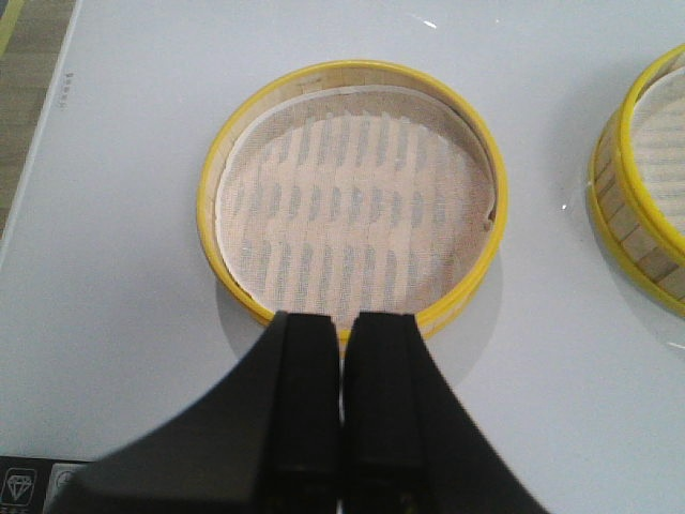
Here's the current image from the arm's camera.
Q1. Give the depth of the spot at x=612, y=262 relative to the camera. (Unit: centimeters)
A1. ~39.8 centimeters

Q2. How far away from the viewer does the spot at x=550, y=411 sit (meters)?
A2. ~0.361 meters

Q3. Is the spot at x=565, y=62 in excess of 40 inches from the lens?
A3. no

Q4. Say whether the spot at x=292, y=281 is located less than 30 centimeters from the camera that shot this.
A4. no

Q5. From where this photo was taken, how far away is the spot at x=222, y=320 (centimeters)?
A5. ~40.5 centimeters

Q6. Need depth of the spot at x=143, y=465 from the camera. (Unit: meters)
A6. ~0.065 meters

